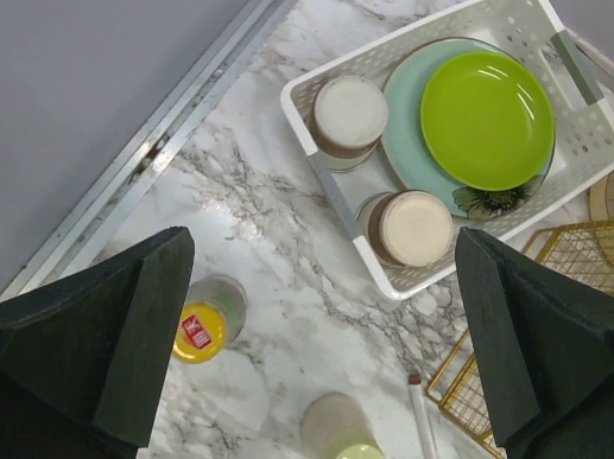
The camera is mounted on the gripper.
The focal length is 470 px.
Suppose the image is cut down the middle and the two halves trade places. Would the green plate at column 487, row 120 then sit in the left-hand half?
[A] yes
[B] no
Answer: A
For the green plate at column 487, row 120 to come late in a sideways sweep across the picture, which side should the sweep start on, left or right?
[A] right
[B] left
Answer: B
